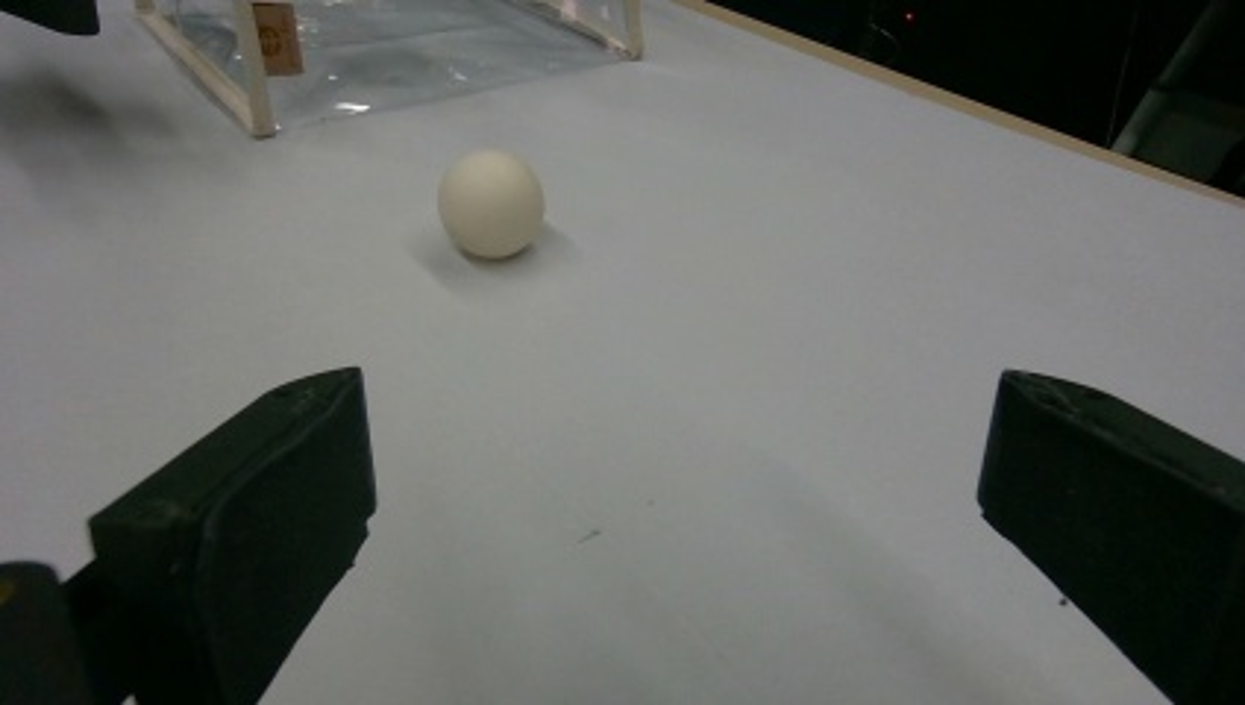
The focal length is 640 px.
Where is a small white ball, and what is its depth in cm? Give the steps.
Pixel: (491, 207)
Endpoints: (491, 151), (491, 259)
Span in pixels = 259 - 151 = 108 px
Real span ≈ 3.9 cm
Distance from the camera = focal length × real span / span in pixels = 640 × 3.9 / 108 = 23.1 cm
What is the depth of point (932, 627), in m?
0.152
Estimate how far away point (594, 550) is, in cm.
16.0
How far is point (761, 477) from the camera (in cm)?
18.0
